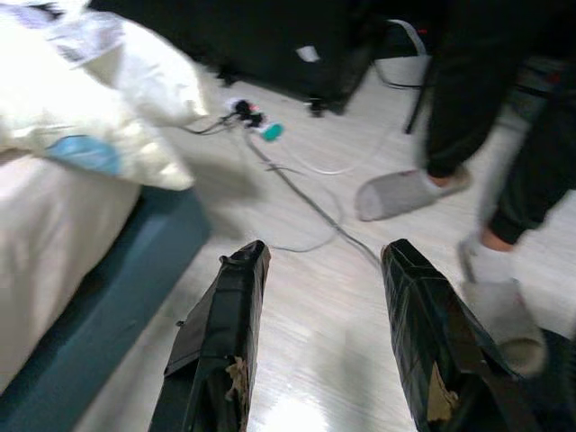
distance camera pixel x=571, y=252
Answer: 79.3 cm.
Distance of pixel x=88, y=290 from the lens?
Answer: Roughly 58.3 cm from the viewpoint.
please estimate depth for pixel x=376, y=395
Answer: It's about 68.6 cm away.
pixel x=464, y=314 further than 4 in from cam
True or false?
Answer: false
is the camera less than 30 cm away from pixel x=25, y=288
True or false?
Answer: false
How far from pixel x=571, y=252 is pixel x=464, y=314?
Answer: About 93.2 cm apart.
